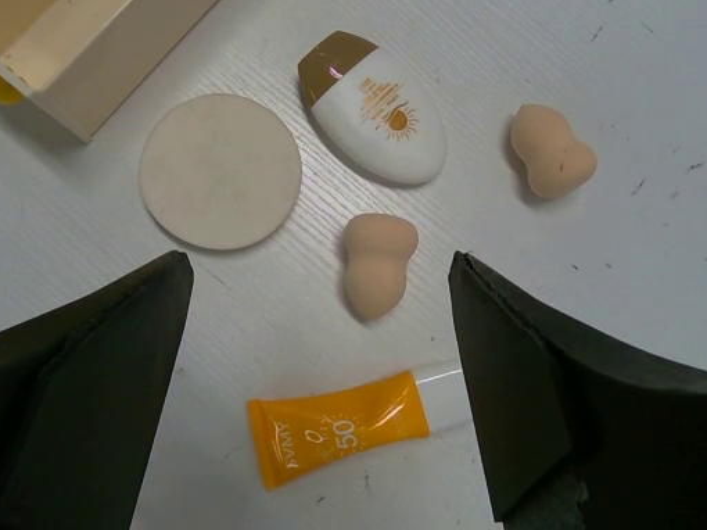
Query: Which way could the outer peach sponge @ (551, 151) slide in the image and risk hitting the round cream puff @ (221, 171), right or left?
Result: left
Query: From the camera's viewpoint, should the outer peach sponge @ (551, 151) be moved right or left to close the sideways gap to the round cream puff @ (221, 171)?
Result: left
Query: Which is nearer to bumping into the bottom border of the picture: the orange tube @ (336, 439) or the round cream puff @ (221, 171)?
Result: the orange tube
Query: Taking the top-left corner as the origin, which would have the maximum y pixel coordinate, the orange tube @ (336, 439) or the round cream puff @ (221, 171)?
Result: the orange tube
